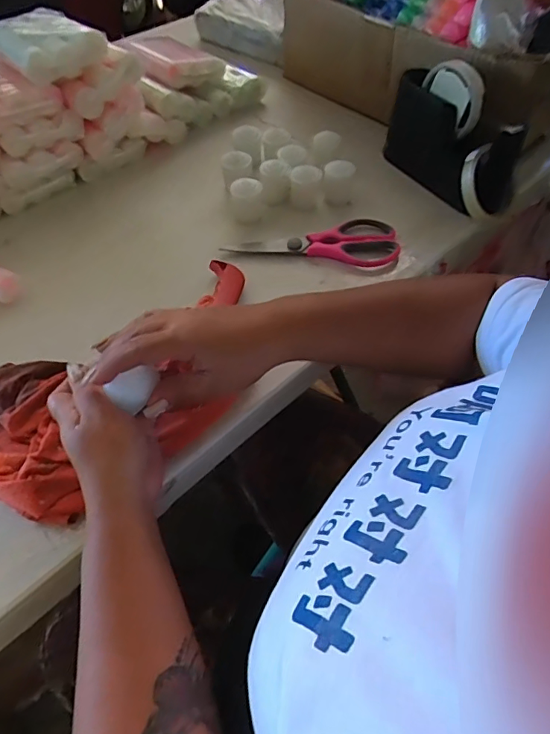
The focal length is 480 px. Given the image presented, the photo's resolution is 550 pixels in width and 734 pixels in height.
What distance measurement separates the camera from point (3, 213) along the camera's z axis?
606mm

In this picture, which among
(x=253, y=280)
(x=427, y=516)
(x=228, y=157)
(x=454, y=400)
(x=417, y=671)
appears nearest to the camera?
(x=417, y=671)

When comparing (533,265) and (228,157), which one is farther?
(533,265)

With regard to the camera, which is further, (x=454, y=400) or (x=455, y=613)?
(x=454, y=400)

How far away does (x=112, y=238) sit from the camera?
564 mm

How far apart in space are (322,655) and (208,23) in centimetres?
101.2

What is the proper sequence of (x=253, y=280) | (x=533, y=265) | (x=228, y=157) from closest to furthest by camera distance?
(x=253, y=280) → (x=228, y=157) → (x=533, y=265)

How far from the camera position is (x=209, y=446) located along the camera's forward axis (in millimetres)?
428

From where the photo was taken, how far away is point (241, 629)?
1.470 feet

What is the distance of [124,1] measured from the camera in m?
1.251

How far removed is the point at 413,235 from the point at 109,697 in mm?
525

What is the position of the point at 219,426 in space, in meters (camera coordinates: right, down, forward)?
(-0.049, 0.052, 0.425)

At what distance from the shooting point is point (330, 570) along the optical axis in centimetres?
25.9

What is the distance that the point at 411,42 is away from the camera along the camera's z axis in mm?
640

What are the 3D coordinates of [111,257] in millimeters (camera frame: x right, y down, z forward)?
(-186, -124, 547)

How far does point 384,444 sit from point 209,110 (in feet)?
2.008

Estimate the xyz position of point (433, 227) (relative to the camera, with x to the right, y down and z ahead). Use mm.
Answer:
(192, -169, 583)

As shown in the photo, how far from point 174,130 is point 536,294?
545 mm

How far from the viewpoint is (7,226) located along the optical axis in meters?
0.592

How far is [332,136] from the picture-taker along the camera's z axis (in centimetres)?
62.9

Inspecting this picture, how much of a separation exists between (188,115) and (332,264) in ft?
1.134

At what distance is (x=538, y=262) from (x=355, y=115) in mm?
377

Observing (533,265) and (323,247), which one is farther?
(533,265)
